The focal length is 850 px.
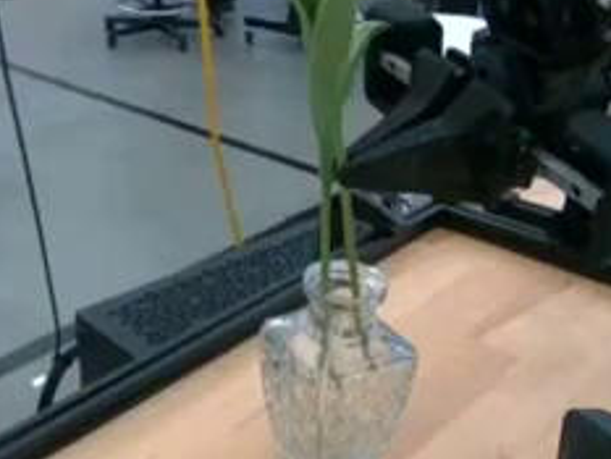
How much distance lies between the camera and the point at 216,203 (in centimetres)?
306.2

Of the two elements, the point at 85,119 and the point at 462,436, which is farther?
the point at 85,119

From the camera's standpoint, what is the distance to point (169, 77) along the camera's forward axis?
446.5cm

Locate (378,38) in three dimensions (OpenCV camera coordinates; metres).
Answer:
(0.038, -0.103, 0.487)

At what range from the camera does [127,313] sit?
3.910 ft

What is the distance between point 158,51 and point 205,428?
452.5cm

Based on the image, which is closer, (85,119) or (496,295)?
(496,295)

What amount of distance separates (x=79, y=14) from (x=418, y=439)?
17.555ft

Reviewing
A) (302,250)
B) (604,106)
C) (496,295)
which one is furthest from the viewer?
(302,250)

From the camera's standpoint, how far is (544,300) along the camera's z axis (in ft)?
2.399

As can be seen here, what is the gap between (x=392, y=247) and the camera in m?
0.786

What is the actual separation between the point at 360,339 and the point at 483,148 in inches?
4.66

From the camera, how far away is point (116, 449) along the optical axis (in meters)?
0.510

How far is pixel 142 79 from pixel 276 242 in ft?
10.433

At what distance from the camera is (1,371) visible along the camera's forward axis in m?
1.999

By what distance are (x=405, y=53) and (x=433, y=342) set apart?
254 millimetres

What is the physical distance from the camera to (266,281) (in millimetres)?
1297

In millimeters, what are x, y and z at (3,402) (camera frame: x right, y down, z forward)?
(-704, 402, 1889)

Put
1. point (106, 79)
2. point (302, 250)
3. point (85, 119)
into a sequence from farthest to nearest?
point (106, 79)
point (85, 119)
point (302, 250)

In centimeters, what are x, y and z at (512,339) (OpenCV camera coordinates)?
(15.6, 8.5, 67.0)

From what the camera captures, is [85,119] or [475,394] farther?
[85,119]

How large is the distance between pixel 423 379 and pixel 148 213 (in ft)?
7.943

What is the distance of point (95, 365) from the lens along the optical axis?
1194 mm
